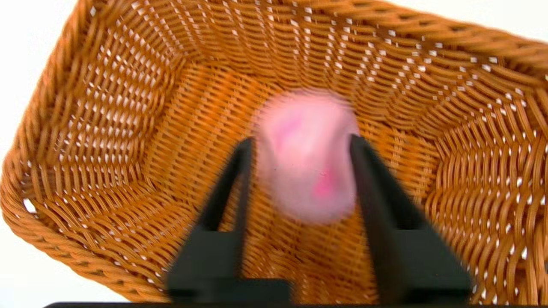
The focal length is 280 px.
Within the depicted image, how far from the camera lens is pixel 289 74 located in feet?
0.723

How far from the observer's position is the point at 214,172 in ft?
0.766

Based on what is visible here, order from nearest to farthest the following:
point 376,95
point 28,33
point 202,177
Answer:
1. point 376,95
2. point 202,177
3. point 28,33

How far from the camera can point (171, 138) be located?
0.246m

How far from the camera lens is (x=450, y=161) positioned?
197 millimetres

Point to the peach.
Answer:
(306, 158)

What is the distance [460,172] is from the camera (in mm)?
185

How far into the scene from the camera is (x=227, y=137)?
23.7cm

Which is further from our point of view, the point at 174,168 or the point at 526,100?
the point at 174,168

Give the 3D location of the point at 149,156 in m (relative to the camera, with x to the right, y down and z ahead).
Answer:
(-0.112, 0.001, 0.246)

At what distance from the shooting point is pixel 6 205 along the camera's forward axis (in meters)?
0.158

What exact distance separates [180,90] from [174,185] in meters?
0.086

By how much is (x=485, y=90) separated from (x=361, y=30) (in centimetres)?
7.9

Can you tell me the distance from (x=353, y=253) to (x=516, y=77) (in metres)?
0.146

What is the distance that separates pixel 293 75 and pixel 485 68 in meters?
0.123

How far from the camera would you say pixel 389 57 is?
0.552ft

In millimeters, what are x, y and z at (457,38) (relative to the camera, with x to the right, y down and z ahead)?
(94, -60, 141)

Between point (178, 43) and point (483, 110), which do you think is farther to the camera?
point (178, 43)
